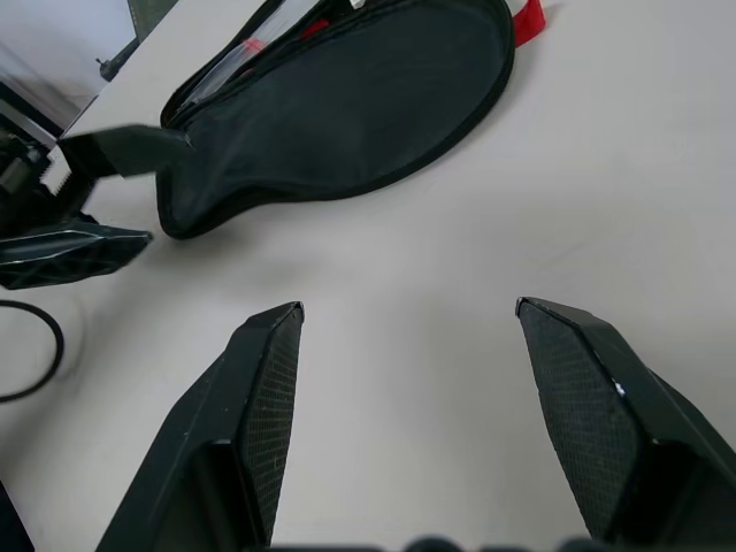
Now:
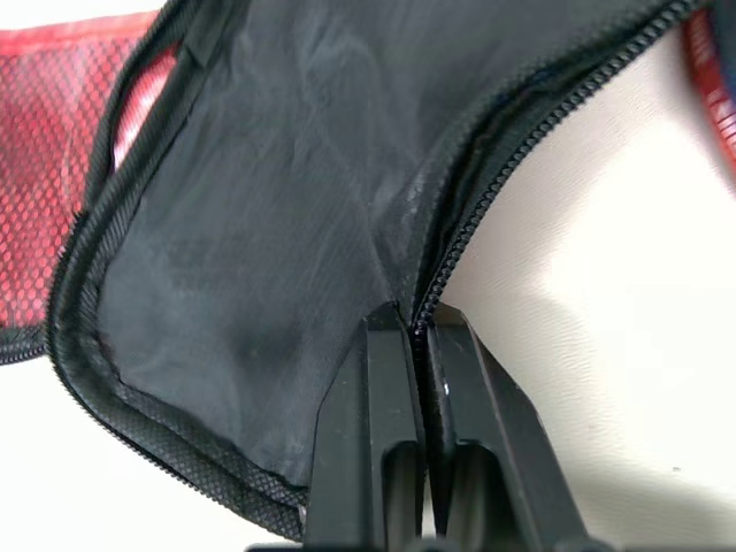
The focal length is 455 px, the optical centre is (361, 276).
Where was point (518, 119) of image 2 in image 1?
moved
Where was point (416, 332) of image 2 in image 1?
on the gripper
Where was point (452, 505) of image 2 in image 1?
on the gripper
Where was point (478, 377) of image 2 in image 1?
on the gripper
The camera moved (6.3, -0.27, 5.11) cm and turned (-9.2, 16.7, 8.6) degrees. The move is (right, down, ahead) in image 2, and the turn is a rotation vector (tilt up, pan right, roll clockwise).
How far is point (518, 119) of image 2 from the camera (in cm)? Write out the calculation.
In image 1: it moved, so can't triangulate
Estimated depth ≈ 8.3 cm
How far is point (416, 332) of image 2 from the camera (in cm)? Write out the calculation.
In image 1: it moves with the camera, so can't triangulate
Estimated depth ≈ 7.9 cm
